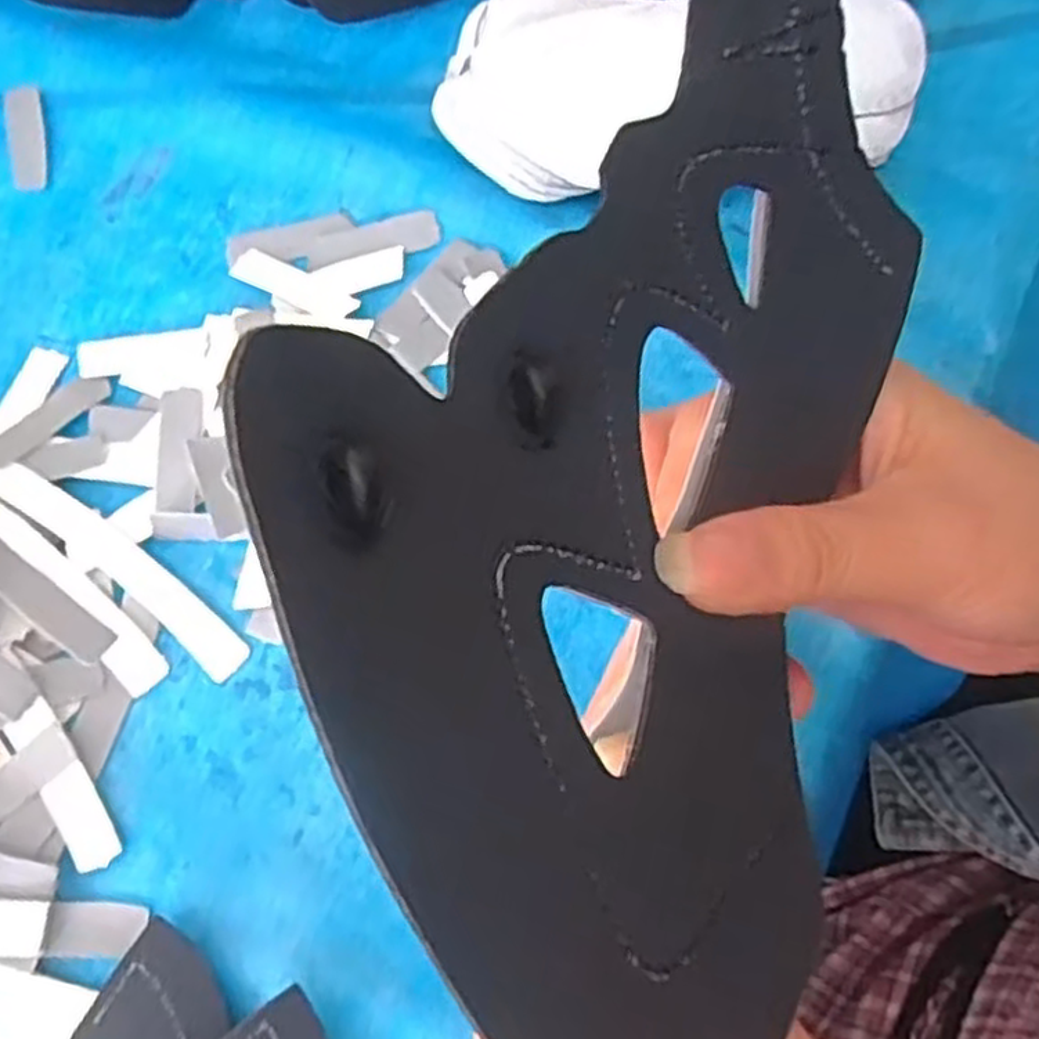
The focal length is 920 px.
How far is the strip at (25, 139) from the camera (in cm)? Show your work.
Edge pixels: (19, 87), (35, 193)
Actual size ≈ 4.1 cm
Size in the image = sqrt((35 - 19)^2 + (193 - 87)^2) = 107 px
Distance = focal length * actual size / size in the image = 920 * 4.1 / 107 = 35.3 cm
